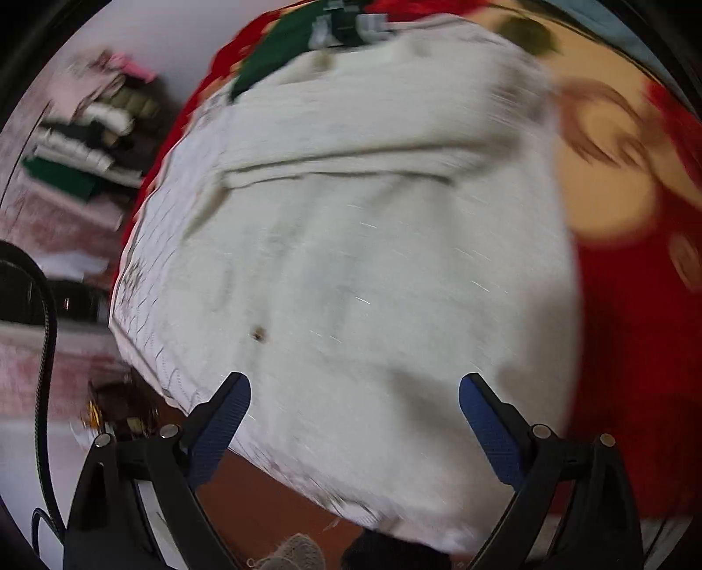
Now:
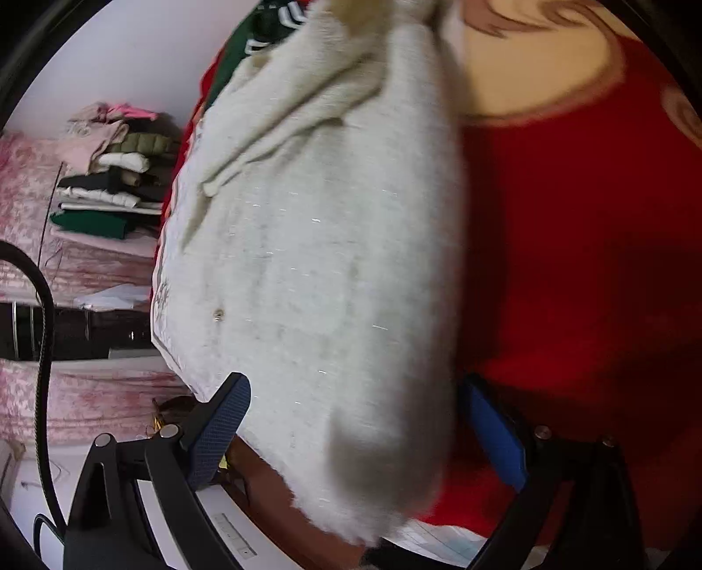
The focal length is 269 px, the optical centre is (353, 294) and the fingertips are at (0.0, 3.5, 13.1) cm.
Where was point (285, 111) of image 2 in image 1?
[397, 146]
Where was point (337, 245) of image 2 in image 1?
[459, 307]
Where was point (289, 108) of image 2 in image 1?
[403, 146]
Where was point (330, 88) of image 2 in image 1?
[456, 150]
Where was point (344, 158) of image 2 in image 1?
[455, 223]
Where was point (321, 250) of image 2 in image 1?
[437, 305]
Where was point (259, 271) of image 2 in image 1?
[340, 301]
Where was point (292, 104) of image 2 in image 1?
[410, 144]
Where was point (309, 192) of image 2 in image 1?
[419, 241]
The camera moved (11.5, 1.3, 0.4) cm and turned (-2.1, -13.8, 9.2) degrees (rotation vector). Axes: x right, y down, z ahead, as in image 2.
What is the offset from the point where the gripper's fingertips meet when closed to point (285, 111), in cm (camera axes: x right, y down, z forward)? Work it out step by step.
Same point in image 1: (397, 146)
Lens distortion: too large to triangulate
Estimated depth ≈ 20.1 cm
Right of the camera ≈ -6.3 cm
Down from the camera ≈ -17.0 cm
From the fingertips = (right, down, depth) - fingertips = (-6.3, -17.0, 20.1) - (0.0, 3.5, 13.1) = (-6.3, -20.5, 7.0) cm
Between the fingers? no
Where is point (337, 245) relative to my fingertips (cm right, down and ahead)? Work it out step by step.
Same point in image 1: (459, 307)
Lens distortion: small
Corrected for the turn = (459, 307) rotated by (2.1, 13.8, -9.2) degrees = (543, 273)
Disparity in x = 543 - 337 = 206 px
Pixels from centre = 543 - 353 = 190 px
Depth = (focal length · move right - pixels from centre · move ahead) / disparity = (269 · 11.5 - 190 · 0.4) / 206 = (3093.5 - 76) / 206 = 3017.5 / 206 = 14.6 cm
Right of the camera = (x - centre x) · depth / focal length = (337 - 353) · 14.6 / 269 = -0.9 cm
Down from the camera = (y - centre y) · depth / focal length = (245 - 294) · 14.6 / 269 = -2.7 cm
From the fingertips = (right, down, depth) - fingertips = (-0.9, -2.7, 14.6) - (0.0, 3.5, 13.1) = (-0.9, -6.2, 1.5) cm
Between the fingers? no
